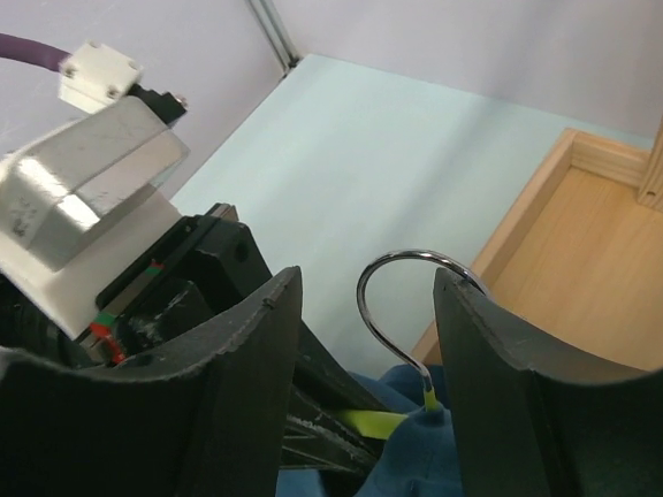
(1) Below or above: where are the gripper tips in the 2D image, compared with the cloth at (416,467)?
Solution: above
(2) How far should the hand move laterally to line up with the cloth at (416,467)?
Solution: 0.7 inches right
